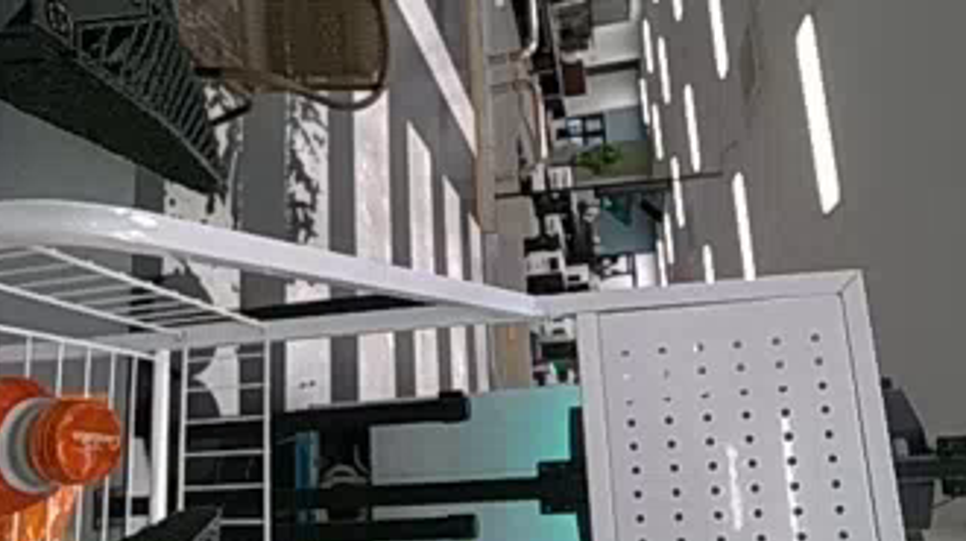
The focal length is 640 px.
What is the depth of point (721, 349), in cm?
43.3
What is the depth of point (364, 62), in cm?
179.1
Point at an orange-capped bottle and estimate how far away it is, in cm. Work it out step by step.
Location: (33, 443)
Endpoints: (30, 381), (30, 504)
Size in the image = 504 − 381 = 123 px
Actual size ≈ 5.6 cm
Distance = focal length × actual size ÷ size in the image = 640 × 5.6 ÷ 123 = 29.1 cm
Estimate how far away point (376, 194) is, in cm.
383.4
